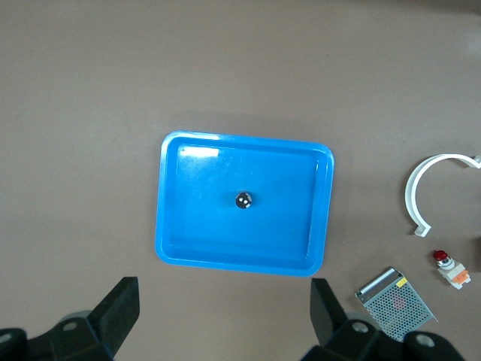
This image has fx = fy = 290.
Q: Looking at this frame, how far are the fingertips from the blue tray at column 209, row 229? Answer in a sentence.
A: The blue tray at column 209, row 229 is located 44.0 centimeters from the end effector's fingertips.
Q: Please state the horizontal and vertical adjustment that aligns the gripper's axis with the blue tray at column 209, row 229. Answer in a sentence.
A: The sideways and vertical offset from the gripper's axis to the blue tray at column 209, row 229 is 5.9 centimeters left and 6.9 centimeters down.
